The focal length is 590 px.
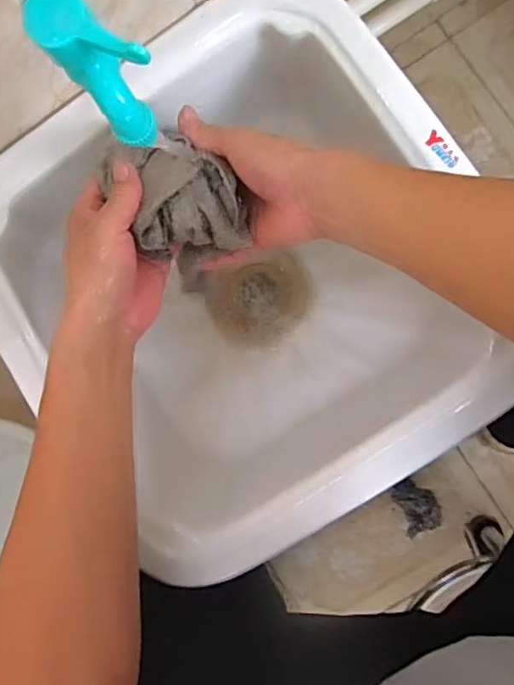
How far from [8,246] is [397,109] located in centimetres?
33.2

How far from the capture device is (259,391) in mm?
629

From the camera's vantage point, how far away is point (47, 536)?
1.158 ft

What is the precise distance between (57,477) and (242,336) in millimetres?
330

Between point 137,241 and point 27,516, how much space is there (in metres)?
0.197

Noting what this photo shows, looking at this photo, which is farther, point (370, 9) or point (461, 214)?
point (370, 9)

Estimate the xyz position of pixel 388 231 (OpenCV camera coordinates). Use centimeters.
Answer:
(8.1, -7.0, 36.5)

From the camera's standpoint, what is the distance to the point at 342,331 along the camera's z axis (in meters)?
0.644

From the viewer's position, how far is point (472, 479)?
2.688 ft

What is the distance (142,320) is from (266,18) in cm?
25.9

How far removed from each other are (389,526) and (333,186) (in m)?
0.588

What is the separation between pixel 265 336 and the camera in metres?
0.661

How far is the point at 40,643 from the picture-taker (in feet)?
1.102

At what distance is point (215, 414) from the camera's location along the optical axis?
614mm

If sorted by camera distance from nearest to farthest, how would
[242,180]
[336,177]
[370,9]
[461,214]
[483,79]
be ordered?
[461,214] < [336,177] < [242,180] < [370,9] < [483,79]

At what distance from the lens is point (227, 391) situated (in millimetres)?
630

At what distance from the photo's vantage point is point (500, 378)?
0.436 m

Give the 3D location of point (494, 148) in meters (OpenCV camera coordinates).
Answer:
(0.317, -0.261, 0.794)

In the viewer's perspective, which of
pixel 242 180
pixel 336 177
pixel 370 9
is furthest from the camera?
pixel 370 9

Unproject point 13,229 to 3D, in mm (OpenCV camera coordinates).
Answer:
(-206, -96, 478)

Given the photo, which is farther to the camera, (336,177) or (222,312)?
(222,312)

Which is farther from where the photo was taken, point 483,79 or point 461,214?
point 483,79

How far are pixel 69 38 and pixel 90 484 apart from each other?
0.253 metres
